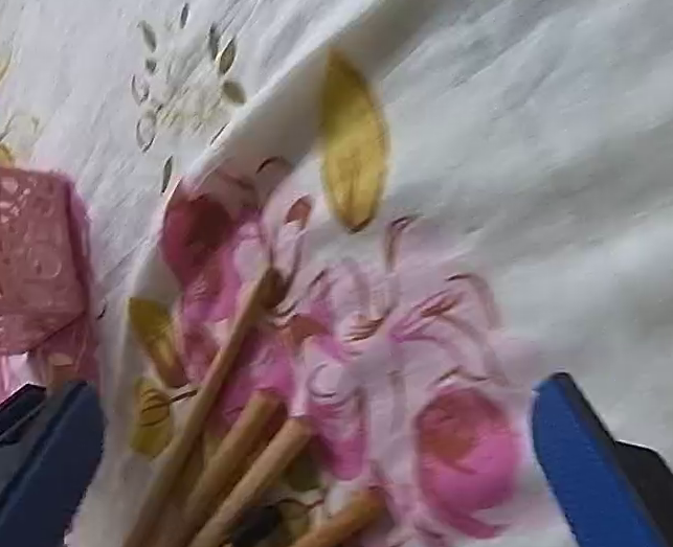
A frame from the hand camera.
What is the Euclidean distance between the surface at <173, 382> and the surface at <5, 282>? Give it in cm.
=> Approx. 8.1 centimetres
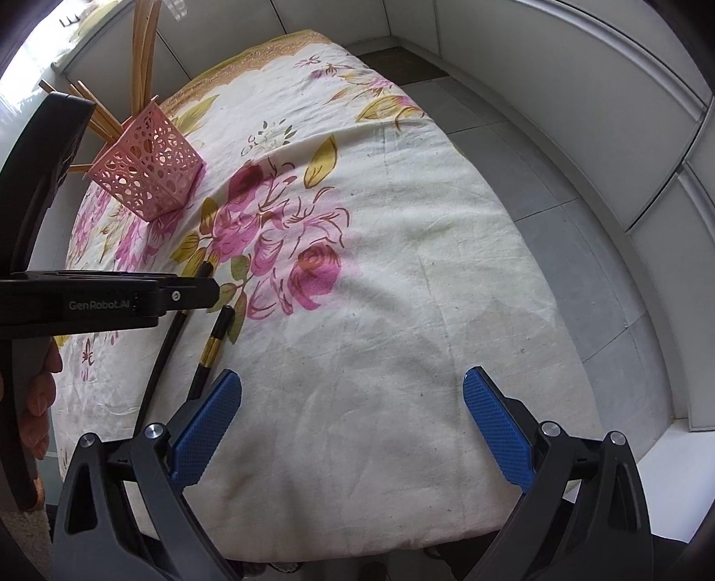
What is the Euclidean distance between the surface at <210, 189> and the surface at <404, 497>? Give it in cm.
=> Approx. 27.8 centimetres
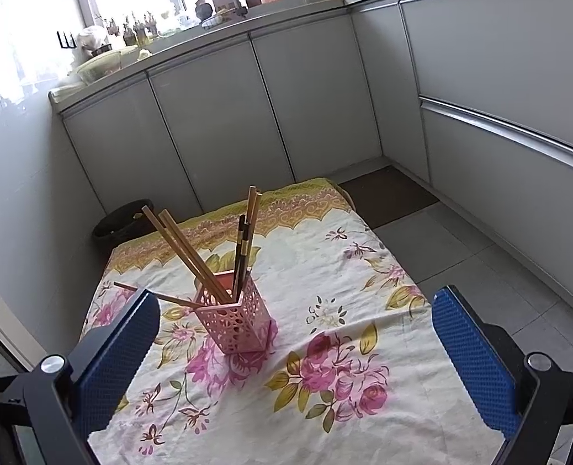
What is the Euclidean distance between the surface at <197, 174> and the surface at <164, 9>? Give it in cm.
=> Approx. 103.3 centimetres
